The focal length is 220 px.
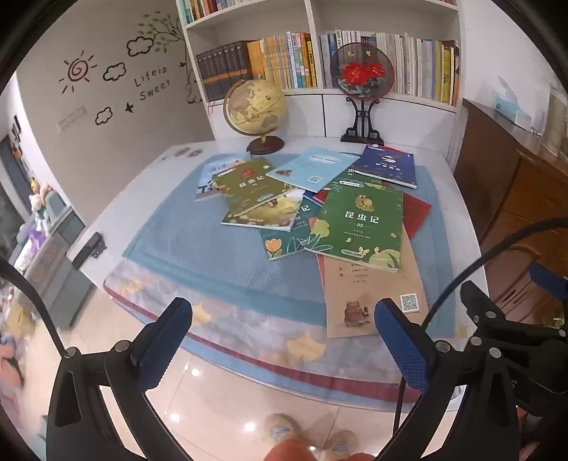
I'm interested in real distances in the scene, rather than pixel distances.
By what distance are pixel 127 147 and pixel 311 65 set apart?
1.56 metres

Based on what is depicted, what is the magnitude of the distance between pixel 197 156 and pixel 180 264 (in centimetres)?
53.3

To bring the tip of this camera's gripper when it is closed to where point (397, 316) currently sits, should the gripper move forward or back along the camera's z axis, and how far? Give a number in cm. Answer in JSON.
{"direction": "back", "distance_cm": 4.6}

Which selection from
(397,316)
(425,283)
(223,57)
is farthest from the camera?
(223,57)

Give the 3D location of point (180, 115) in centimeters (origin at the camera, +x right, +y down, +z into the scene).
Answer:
(-99.6, -119.6, 175.6)

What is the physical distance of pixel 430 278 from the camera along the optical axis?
29.1cm

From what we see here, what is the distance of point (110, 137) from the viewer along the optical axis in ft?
3.84

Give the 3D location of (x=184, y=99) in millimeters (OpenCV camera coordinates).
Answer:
(-985, -1396, 1743)

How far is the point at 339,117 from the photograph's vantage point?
25.82 inches

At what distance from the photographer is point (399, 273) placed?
1.013 ft

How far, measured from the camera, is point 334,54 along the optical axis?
1.610 feet

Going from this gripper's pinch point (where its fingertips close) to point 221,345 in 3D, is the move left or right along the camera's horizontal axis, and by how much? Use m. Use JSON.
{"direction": "left", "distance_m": 0.096}

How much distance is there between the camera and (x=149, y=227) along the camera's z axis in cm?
52.8

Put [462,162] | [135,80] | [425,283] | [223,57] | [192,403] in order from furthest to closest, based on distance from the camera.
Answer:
[135,80] > [192,403] > [223,57] > [462,162] > [425,283]

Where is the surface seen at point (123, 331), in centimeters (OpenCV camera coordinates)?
(-91.6, 55.1, 93.4)

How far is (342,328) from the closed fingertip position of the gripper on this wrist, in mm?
202

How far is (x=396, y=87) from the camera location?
51.1 cm

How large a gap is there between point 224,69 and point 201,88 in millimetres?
139

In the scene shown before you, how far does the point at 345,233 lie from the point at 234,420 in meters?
0.90

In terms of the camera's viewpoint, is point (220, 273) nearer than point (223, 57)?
Yes

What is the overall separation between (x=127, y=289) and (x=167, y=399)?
80.0 cm

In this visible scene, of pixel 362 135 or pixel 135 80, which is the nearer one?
pixel 362 135

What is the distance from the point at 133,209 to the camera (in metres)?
0.62

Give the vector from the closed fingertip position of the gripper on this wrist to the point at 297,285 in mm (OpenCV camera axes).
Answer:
(27, 48, 234)

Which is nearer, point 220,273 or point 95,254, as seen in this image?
point 220,273

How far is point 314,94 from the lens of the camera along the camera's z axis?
62.8 centimetres

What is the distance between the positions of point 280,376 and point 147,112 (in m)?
2.08
